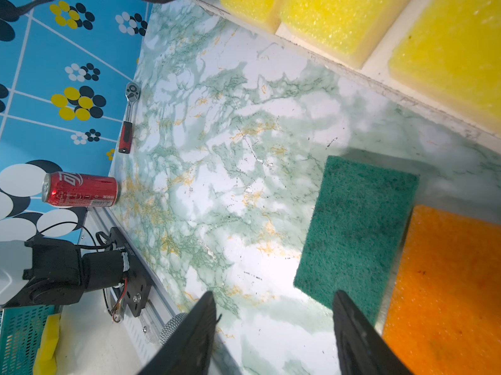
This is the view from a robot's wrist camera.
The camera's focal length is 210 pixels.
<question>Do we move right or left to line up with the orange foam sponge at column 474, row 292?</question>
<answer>right</answer>
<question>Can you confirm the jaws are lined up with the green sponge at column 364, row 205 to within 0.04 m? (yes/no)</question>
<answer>no</answer>
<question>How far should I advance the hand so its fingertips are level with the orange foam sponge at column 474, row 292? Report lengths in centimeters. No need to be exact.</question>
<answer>about 2 cm</answer>
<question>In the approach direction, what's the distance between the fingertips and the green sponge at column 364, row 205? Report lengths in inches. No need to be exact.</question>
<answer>about 3 in</answer>
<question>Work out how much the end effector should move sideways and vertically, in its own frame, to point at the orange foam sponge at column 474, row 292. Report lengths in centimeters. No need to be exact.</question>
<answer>12 cm to the right; 2 cm down</answer>
